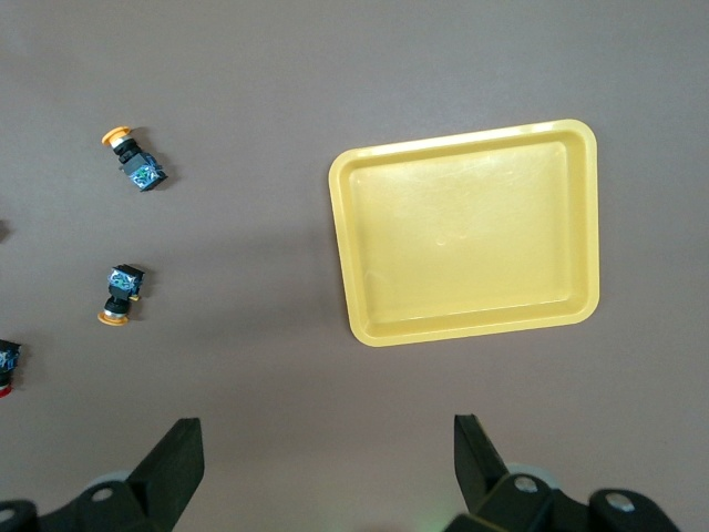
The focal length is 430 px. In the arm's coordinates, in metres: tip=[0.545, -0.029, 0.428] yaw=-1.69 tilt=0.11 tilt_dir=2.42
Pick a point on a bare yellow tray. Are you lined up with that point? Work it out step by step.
Bare yellow tray: pixel (342, 254)
Spot straight below the gripper: (364, 248)
Error right in the image ≈ -0.029 m
Error up in the image ≈ -0.005 m
Image right, in the arm's axes = (cos(yaw), sin(yaw)) = (cos(-1.69), sin(-1.69)) = (-0.119, -0.993)
Image up, in the arm's axes = (-sin(yaw), cos(yaw)) = (0.993, -0.119)
Move = error right · image right + error up · image up = -0.029 · (-0.119, -0.993) + (-0.005) · (0.993, -0.119) = (-0.002, 0.029) m
Goal = tip + move = (0.545, -0.029) + (-0.002, 0.029) = (0.543, 0.000) m
Length of the move = √((-0.002)² + 0.029²) = 0.029 m
Lined up (within 0.02 m)? 0.029 ≥ 0.02, so no
